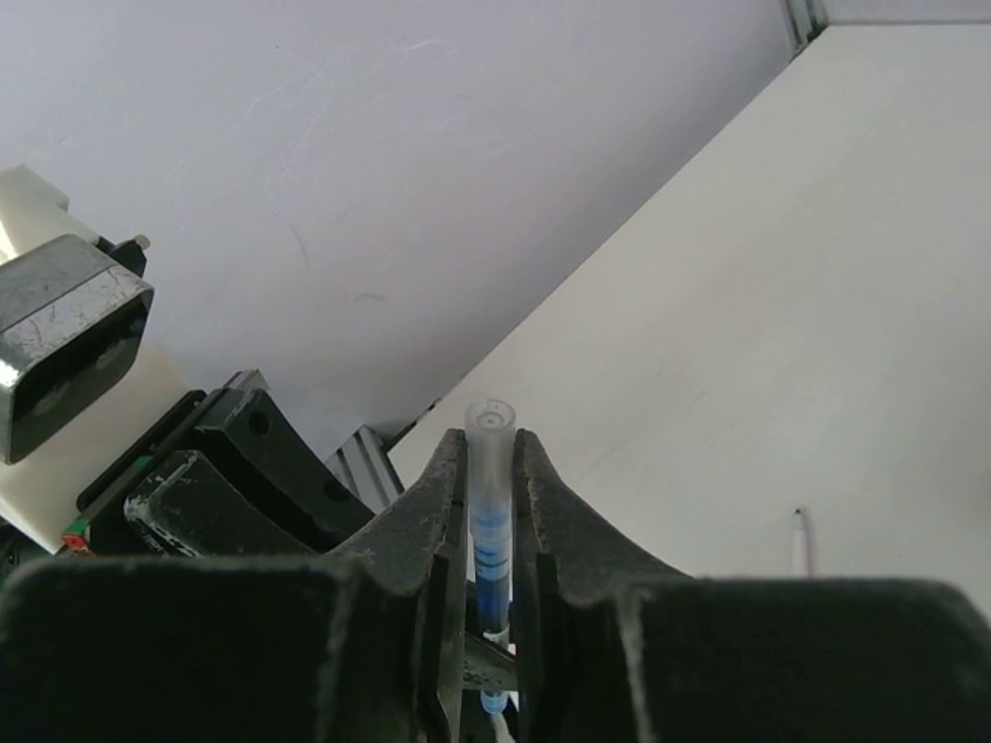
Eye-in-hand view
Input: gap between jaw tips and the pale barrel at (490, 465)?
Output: 0.9 cm
